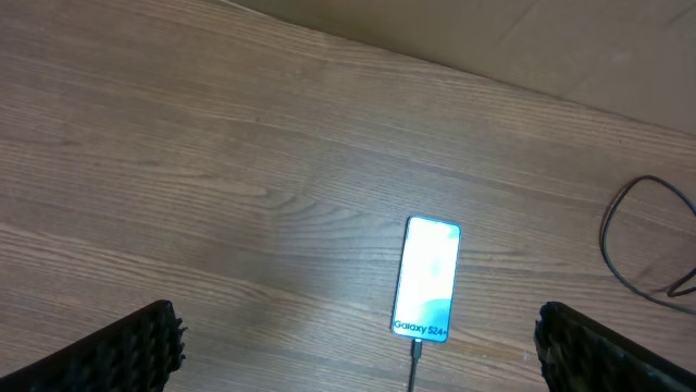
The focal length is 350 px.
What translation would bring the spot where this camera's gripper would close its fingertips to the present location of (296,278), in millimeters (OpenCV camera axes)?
(-68, 72, 365)

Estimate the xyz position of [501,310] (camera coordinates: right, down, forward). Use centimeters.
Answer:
(21.1, 15.7, 48.5)

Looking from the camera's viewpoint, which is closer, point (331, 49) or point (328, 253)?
point (328, 253)

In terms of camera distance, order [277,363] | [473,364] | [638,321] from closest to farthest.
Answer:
[277,363], [473,364], [638,321]

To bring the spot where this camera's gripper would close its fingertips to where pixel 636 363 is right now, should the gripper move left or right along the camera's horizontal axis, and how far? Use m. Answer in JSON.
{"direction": "right", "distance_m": 0.054}

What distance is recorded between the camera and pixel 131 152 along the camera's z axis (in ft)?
1.52

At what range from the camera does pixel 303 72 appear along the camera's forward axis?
20.34 inches

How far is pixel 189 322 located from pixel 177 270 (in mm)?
66

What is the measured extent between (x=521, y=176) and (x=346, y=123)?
0.27 meters

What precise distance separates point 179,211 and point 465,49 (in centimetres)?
45.7

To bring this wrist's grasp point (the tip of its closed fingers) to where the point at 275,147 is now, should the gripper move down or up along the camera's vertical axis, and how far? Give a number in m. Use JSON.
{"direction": "up", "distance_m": 0.102}

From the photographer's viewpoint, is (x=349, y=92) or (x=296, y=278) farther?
(x=349, y=92)

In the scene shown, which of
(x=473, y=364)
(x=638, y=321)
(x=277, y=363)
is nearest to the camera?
(x=277, y=363)

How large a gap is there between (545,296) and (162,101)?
1.966 ft

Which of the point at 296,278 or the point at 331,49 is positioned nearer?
the point at 296,278

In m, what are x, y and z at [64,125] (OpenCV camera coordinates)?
(-0.375, -0.094, 0.461)

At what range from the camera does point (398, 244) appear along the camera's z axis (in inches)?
19.09

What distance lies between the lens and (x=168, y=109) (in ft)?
1.58

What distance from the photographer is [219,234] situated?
0.46 meters

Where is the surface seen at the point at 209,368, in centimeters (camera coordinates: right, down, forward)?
(-17.1, 20.9, 42.9)

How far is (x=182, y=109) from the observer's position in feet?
1.59

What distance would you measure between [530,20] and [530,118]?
0.523ft

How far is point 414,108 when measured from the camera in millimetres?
528

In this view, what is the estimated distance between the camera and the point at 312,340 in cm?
44.9

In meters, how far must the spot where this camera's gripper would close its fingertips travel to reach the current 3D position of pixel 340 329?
0.39

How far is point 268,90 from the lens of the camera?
50.5cm
